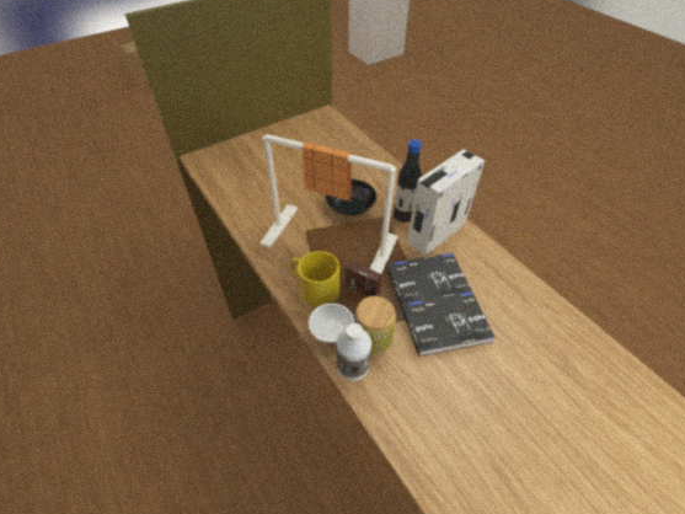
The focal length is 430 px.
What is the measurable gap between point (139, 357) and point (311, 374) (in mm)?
793

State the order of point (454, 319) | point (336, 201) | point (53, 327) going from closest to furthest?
point (454, 319)
point (336, 201)
point (53, 327)

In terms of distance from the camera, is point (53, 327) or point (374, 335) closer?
point (374, 335)

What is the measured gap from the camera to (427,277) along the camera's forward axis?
1.029 metres

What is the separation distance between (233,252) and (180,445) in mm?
797

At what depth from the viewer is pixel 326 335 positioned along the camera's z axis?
94.2cm

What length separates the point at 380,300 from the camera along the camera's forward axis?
88.2 cm

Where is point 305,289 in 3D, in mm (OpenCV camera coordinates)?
(-82, 73, 962)

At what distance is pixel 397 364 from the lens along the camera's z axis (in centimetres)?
90.4

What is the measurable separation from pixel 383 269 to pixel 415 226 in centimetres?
13.3

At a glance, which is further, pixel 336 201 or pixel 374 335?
pixel 336 201

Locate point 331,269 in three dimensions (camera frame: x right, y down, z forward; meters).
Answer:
(-0.025, 0.030, 1.015)

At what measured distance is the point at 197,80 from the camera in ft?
4.119

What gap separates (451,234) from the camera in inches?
45.26

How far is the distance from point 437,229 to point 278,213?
40.3 centimetres

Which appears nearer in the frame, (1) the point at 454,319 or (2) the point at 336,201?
(1) the point at 454,319

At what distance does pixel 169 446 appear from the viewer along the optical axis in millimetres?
1693

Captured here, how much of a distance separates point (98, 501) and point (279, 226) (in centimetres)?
129.1

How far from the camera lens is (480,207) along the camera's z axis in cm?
261.6

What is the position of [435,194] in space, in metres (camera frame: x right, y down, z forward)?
(0.206, -0.136, 0.958)

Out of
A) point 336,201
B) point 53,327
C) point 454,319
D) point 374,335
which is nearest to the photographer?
point 374,335

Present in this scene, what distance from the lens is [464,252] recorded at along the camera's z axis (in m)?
1.111

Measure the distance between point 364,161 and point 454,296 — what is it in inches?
14.54
